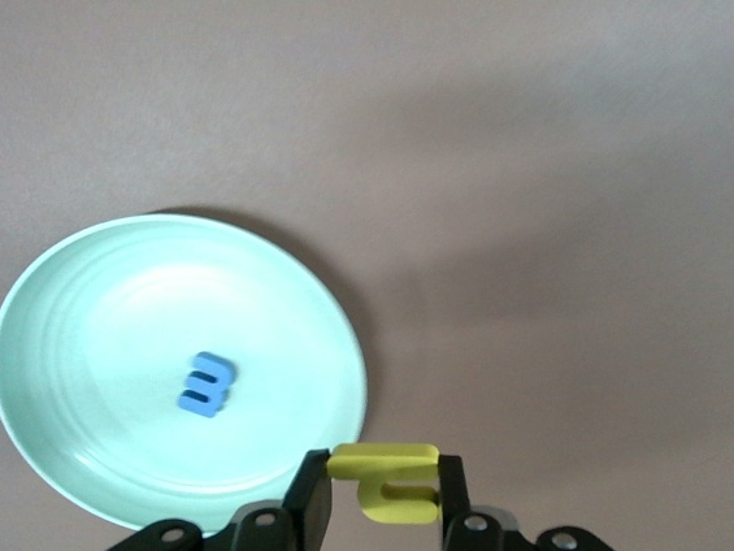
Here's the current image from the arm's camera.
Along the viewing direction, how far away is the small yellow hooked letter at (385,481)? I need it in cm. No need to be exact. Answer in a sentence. In camera coordinates, the small yellow hooked letter at (385,481) has a depth of 15cm.
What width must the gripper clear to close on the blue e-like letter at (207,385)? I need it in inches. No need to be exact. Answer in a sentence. The blue e-like letter at (207,385) has a width of 1in.
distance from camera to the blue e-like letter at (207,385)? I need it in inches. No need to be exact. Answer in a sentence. Seen from the camera, the blue e-like letter at (207,385) lies at a depth of 12in.
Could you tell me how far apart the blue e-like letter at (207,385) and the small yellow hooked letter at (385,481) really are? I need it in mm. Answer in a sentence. The segment joining the blue e-like letter at (207,385) and the small yellow hooked letter at (385,481) has a length of 184mm.
